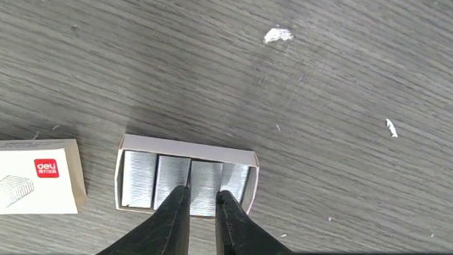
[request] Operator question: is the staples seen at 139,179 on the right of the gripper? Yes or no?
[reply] no
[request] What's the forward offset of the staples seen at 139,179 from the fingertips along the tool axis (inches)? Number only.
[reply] 0.2
